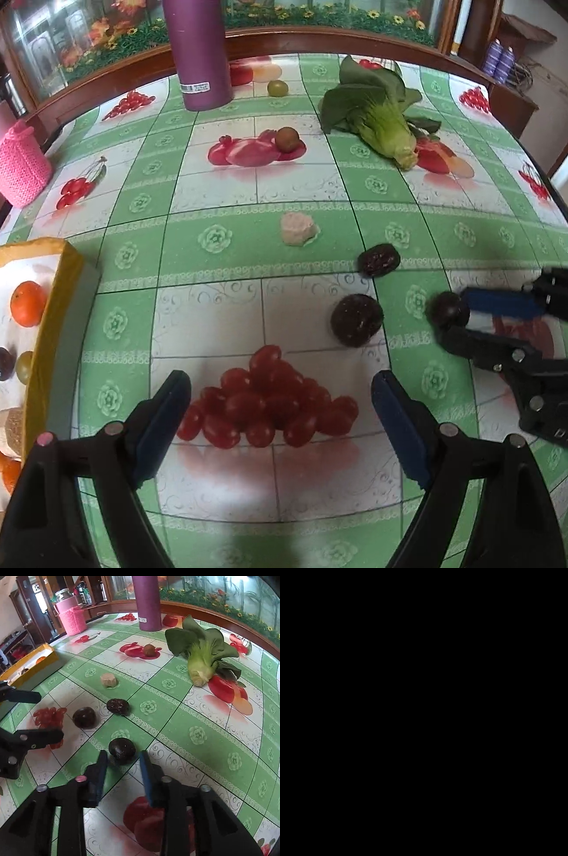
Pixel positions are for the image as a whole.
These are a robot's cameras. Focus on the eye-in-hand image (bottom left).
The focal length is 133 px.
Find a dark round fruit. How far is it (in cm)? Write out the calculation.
Position in the image: (122, 748)
Edge pixels: (113, 739), (131, 758)
Size in the image = sqrt((131 - 113)**2 + (758 - 739)**2) = 26 px
Physical size ~ 2.5 cm
Distance = focal length * physical size / size in the image = 133 * 2.5 / 26 = 12.8 cm
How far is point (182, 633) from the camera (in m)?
0.154
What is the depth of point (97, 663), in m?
0.229
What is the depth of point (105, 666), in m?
0.220
